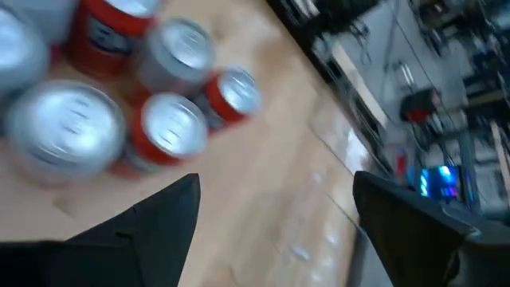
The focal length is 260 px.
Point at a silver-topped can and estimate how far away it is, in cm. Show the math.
Position in the image: (174, 62)
Opposite edges: (141, 51), (202, 83)
Apparent size = √((202 - 141)² + (83 - 51)²) = 69 px
Real size ≈ 6.6 cm
Depth = focal length × real size / apparent size = 260 × 6.6 / 69 = 24.9 cm
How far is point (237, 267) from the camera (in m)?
0.359
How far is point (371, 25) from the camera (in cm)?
323.3
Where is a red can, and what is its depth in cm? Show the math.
Position in the image: (229, 100)
Opposite edges: (215, 74), (241, 121)
Apparent size = √((241 - 215)² + (121 - 74)²) = 54 px
Real size ≈ 5.5 cm
Depth = focal length × real size / apparent size = 260 × 5.5 / 54 = 26.5 cm
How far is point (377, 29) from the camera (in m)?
3.305
